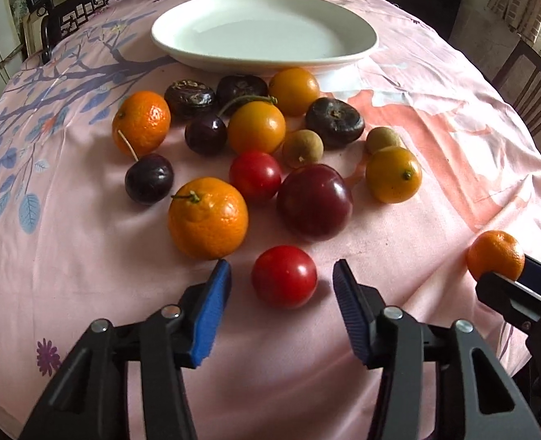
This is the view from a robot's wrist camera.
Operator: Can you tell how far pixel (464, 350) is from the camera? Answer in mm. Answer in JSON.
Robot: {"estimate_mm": 51}
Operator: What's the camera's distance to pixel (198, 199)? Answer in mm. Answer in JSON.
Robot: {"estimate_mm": 107}
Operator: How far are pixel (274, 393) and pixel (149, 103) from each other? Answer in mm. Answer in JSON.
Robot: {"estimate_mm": 179}
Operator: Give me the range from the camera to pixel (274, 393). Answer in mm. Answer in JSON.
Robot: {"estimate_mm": 99}
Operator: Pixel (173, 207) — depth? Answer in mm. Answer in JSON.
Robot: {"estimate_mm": 111}
